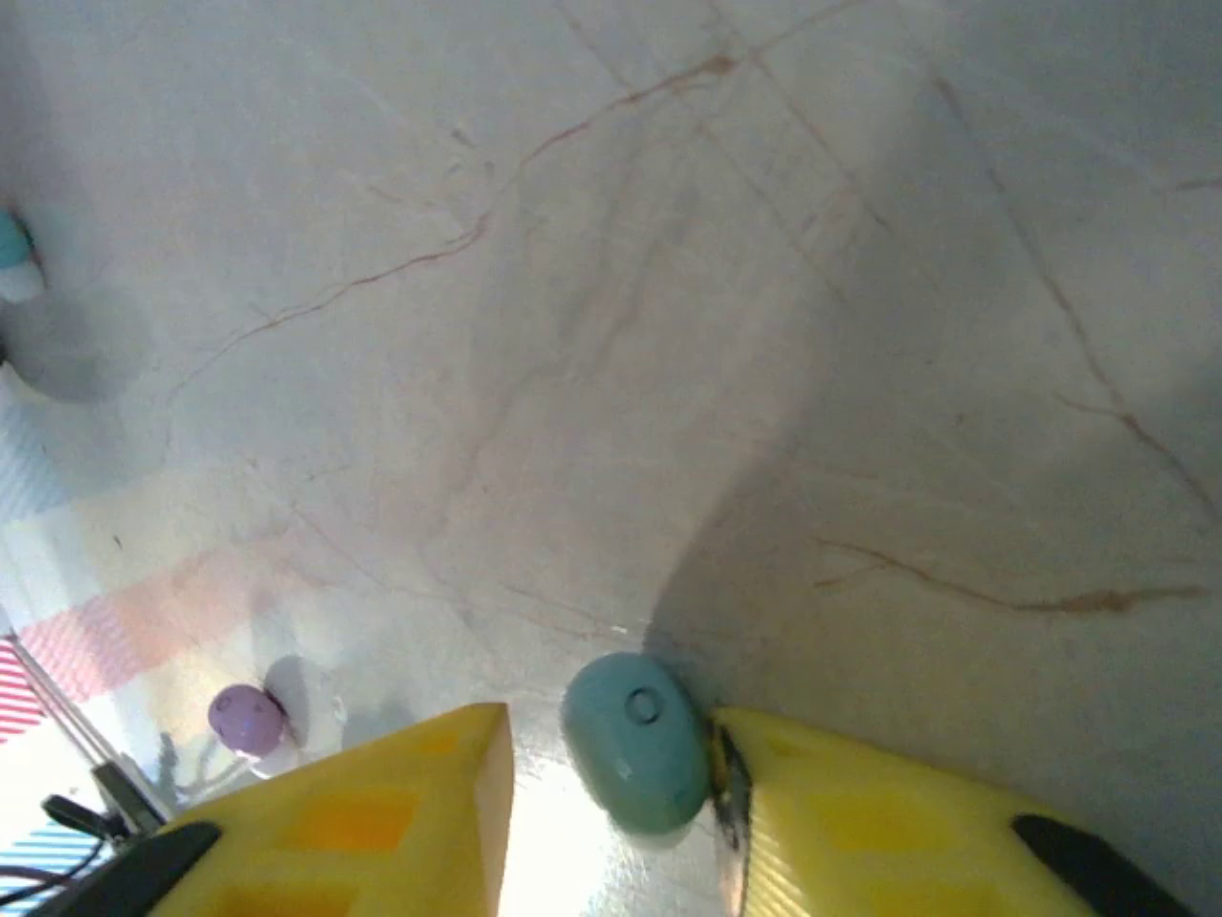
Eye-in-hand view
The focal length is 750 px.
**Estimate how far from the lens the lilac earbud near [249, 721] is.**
Estimated at 194 millimeters.

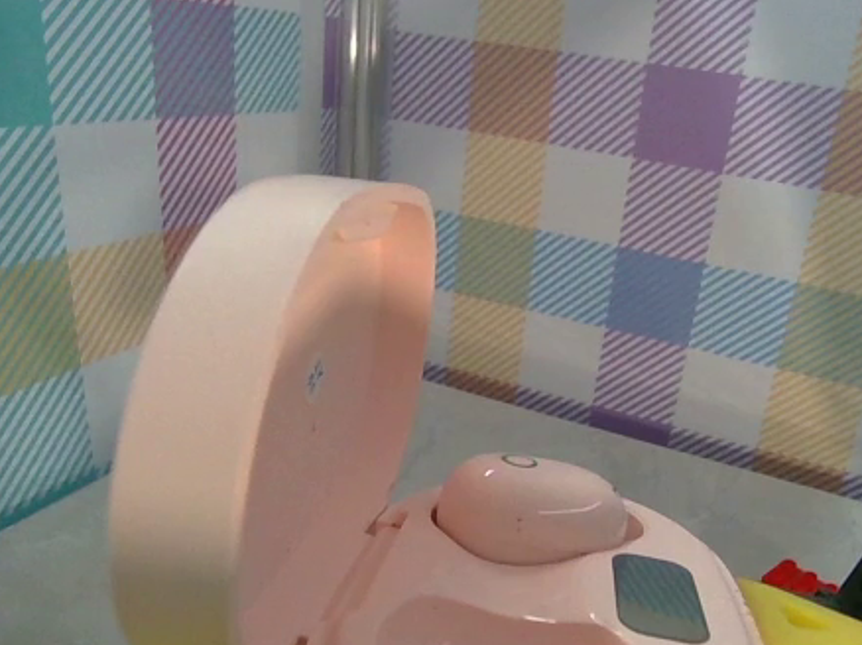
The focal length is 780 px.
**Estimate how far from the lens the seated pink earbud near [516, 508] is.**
Estimated at 84 millimeters.

